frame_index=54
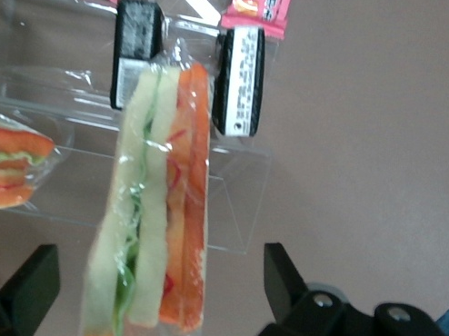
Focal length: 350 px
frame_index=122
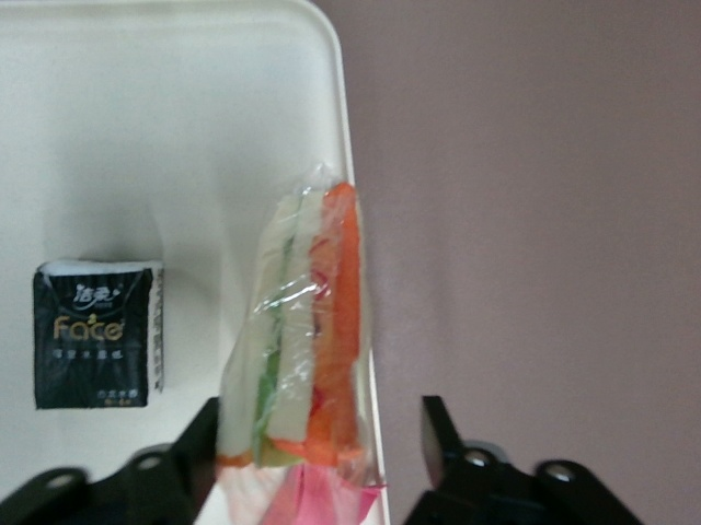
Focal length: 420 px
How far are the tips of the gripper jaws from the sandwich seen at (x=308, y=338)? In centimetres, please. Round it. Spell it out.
three centimetres
